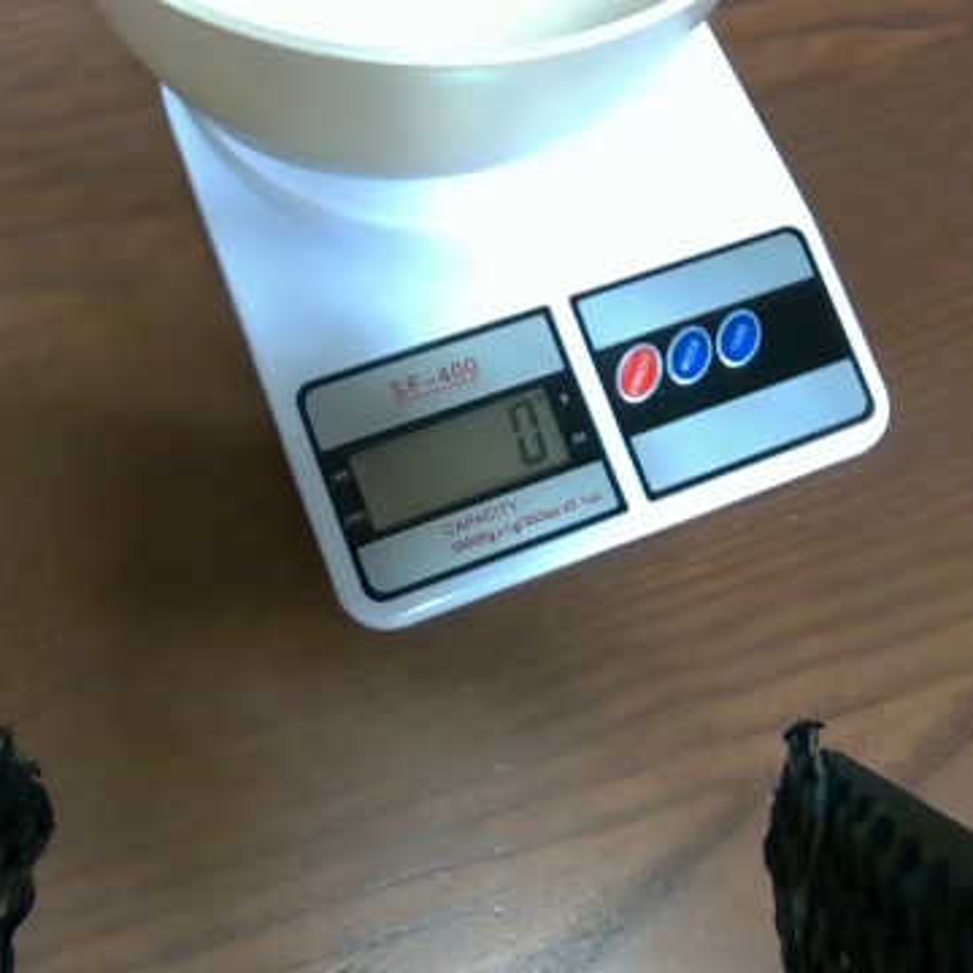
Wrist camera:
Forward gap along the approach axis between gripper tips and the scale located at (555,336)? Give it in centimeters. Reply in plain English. Depth-wise, along the approach, the scale located at (555,336) lies in front of the fingers by 14.5 cm.
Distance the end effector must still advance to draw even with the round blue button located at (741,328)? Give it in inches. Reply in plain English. In the pointing direction, the distance still to close between the jaws and the round blue button located at (741,328) is 5.9 in.
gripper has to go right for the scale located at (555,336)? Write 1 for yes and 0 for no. 1
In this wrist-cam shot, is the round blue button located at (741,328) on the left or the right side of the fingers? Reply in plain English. The lateral correction needed for the round blue button located at (741,328) is to the right.
